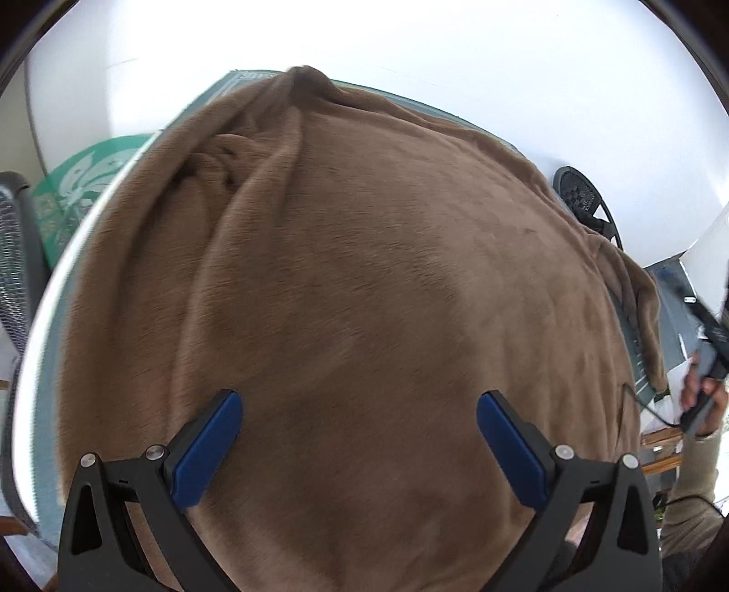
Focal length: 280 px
What depth does the camera see point 185,476 at? (in centimetres) A rough figure will do.
6cm
Could you tell me how far apart point 303,383 and point 289,516 really are? (in centimetres) A rough figure will do.
6cm
How far away from the viewer does point 303,383 sit? (in centimetres) A rough figure will do.
12cm
Depth reading at point 407,489? (in centimetres) A rough figure will do.
11cm
In this photo, does point 289,516 lie less than 13cm from the point the shot was taken from?
Yes
Which is at less depth: point 459,316 or point 533,205?
Point 459,316
